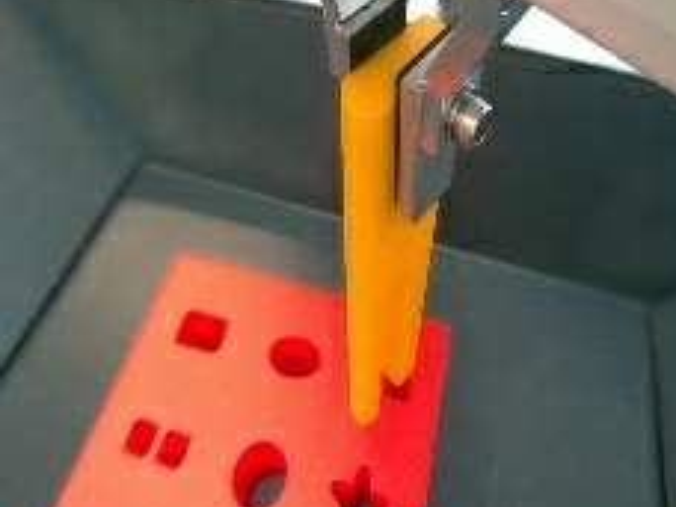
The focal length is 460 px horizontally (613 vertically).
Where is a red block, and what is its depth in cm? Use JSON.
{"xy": [226, 490], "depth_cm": 29.5}
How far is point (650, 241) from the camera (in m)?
0.39
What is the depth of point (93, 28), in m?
0.43
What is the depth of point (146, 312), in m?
0.42
